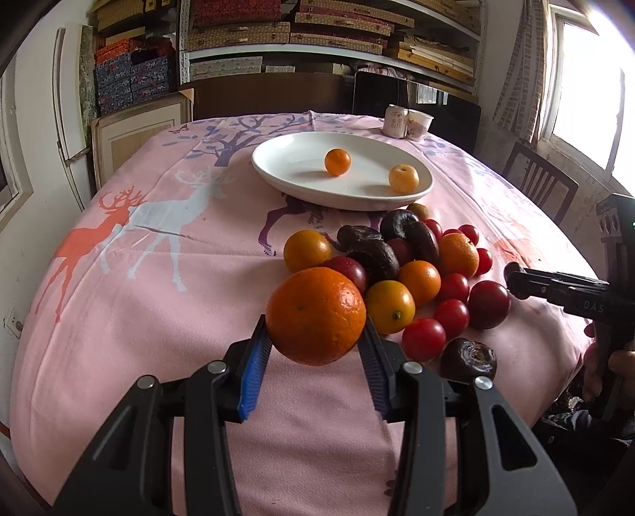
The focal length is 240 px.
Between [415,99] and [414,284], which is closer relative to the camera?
[414,284]

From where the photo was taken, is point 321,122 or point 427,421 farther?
point 321,122

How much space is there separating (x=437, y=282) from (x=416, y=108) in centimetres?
143.8

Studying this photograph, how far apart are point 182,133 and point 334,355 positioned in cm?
66.4

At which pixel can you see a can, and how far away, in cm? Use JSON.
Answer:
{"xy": [394, 120], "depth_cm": 54.7}

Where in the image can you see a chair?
(539, 178)

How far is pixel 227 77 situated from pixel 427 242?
1.33 meters

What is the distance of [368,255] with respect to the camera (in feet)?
0.57

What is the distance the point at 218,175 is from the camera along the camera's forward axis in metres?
0.33

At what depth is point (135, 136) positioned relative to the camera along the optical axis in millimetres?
912

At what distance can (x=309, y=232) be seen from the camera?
0.621 ft

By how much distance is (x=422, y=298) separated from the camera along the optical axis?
0.17 meters

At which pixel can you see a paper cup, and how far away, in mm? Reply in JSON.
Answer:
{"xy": [418, 124], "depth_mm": 543}

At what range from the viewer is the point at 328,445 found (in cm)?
10.0

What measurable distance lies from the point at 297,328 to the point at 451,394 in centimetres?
6.5

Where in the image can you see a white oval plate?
[277, 174]

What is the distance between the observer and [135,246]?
0.20 metres

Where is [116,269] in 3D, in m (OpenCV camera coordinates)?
(-0.185, 0.007, 0.173)

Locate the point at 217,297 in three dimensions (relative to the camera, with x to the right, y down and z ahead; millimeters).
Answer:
(-73, 28, 174)

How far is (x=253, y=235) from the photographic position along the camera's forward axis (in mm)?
233

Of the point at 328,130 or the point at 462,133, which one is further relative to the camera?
the point at 462,133
